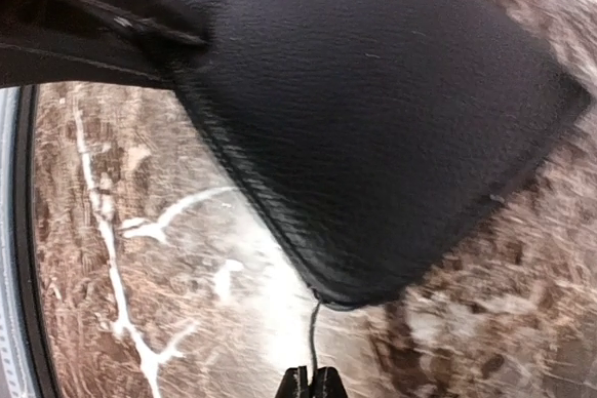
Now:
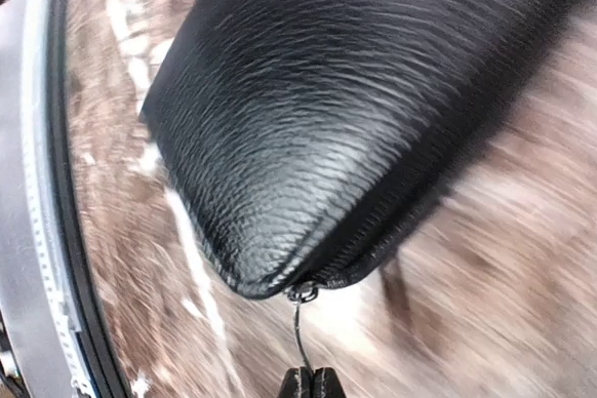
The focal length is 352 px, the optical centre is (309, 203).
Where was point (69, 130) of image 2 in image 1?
[34, 252]
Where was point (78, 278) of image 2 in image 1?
[44, 388]
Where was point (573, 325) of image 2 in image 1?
out of view
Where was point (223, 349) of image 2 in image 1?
out of view
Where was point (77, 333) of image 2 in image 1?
out of view
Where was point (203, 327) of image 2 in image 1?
out of view
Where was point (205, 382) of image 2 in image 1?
out of view
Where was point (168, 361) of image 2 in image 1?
out of view
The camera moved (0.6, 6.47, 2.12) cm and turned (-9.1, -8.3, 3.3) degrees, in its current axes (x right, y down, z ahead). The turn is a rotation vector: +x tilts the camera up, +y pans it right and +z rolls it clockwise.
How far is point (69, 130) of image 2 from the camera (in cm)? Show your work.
In image 1: (34, 252)
Lens distortion: too large to triangulate
Estimated depth ≈ 21.1 cm
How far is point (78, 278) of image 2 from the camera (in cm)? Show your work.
In image 1: (44, 388)
Lens distortion: too large to triangulate
Estimated depth ≈ 22.5 cm
